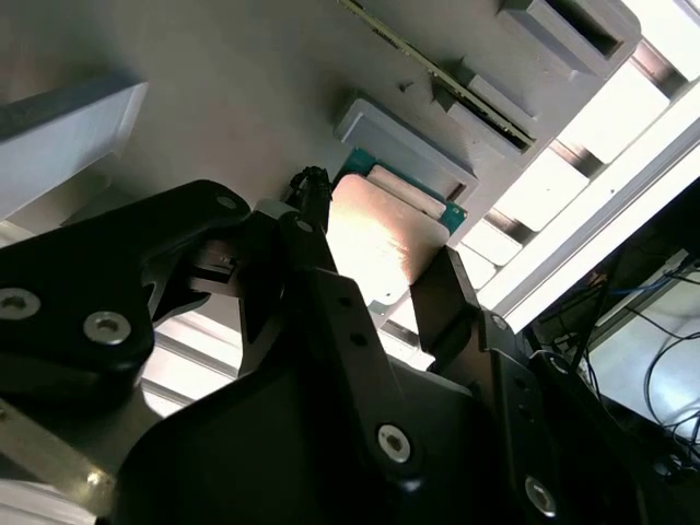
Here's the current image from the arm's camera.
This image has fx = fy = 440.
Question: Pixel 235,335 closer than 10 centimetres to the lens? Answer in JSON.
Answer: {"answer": false}

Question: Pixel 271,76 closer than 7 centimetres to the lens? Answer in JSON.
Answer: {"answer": false}

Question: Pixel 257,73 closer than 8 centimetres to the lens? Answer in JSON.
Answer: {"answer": false}

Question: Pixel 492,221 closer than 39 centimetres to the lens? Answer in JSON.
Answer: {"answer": true}

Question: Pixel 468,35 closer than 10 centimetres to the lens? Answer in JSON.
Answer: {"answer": false}

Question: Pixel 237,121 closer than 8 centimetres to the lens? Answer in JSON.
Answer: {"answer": false}

